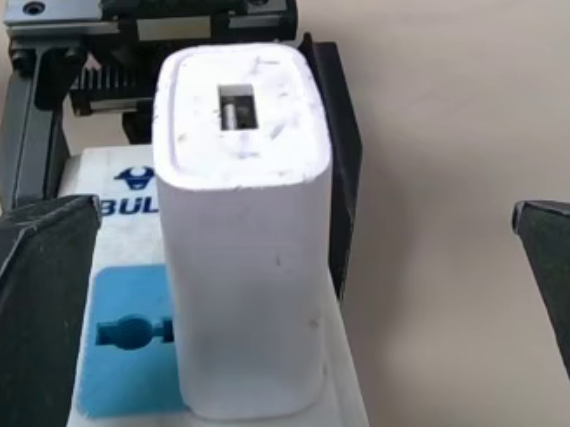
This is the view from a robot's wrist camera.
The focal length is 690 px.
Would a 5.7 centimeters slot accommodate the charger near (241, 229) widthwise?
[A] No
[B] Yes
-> [B] Yes
